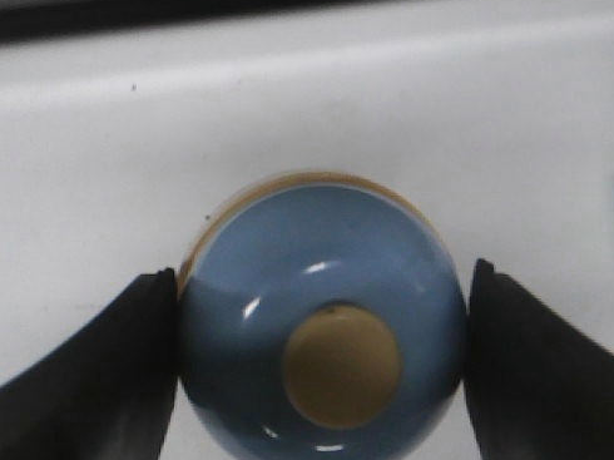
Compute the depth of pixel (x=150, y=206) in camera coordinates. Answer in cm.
22.3
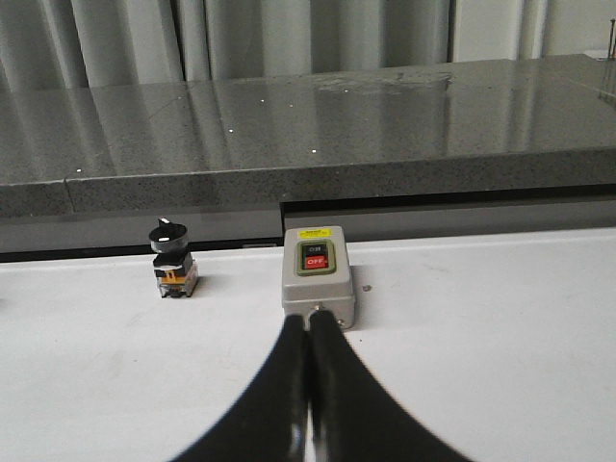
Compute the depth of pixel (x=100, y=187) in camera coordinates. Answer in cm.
50.1
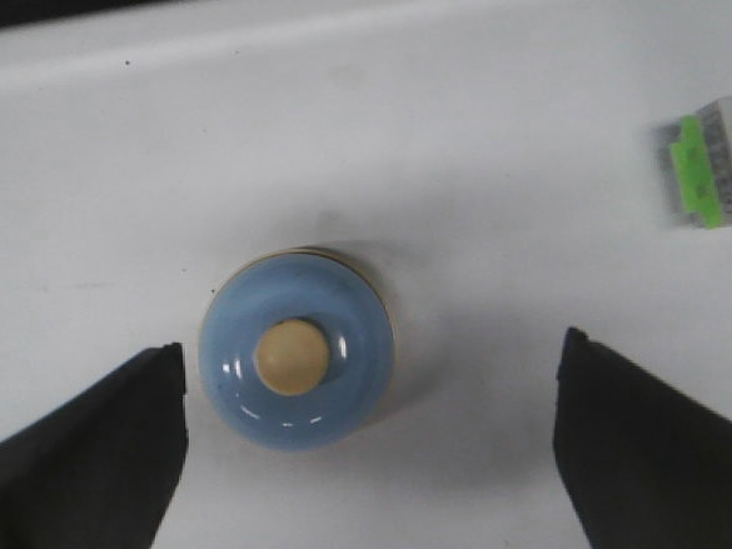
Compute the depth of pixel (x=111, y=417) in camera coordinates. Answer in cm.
8.7
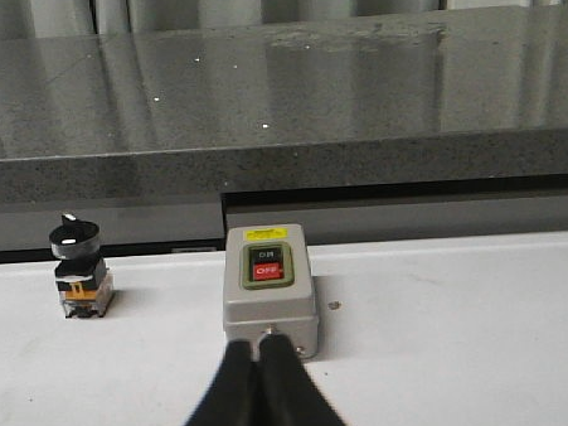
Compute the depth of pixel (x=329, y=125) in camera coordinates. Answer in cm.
52.7
